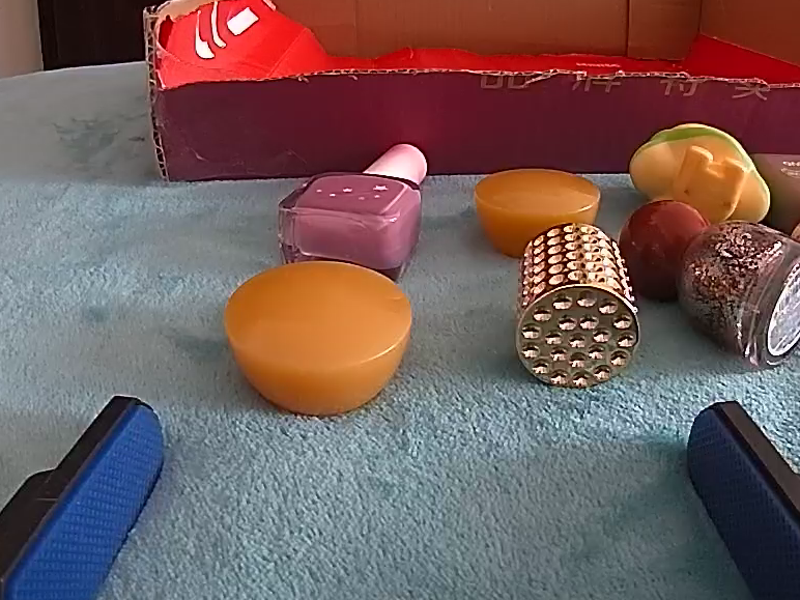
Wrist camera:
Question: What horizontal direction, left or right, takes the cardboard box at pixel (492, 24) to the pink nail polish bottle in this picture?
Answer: left

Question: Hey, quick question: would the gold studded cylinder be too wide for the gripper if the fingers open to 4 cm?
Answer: no

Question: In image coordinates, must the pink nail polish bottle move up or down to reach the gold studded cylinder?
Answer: down

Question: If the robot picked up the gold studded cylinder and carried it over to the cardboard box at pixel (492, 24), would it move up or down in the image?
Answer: up

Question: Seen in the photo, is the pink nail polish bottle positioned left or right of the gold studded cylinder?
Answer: left

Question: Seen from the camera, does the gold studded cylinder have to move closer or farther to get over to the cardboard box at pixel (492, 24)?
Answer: farther

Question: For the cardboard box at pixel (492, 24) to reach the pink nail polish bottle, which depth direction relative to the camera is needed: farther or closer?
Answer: closer

